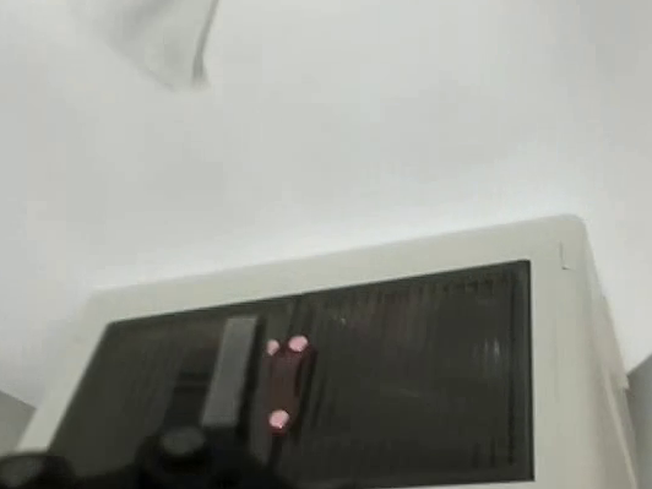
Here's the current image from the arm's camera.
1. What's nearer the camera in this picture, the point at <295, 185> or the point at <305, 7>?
the point at <305, 7>
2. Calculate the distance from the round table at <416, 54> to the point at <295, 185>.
about 171 mm
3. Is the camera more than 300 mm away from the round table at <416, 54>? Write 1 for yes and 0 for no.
1
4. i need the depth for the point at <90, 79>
about 779 mm
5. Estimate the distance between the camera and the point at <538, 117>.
about 720 mm
